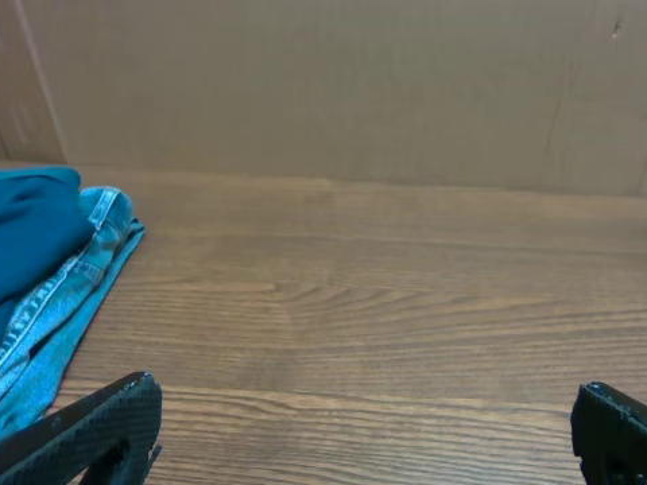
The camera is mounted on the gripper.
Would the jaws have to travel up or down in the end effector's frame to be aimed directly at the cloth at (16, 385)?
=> down
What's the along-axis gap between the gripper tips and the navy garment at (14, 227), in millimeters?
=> 221
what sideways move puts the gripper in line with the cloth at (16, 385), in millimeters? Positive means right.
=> -219
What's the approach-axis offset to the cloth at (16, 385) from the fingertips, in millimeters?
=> 131
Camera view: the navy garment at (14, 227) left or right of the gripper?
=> left
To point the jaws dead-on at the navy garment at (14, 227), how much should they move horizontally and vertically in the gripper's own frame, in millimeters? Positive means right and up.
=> [-263, -58]
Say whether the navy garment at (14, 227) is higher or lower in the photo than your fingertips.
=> higher
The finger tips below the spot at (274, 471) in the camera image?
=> no
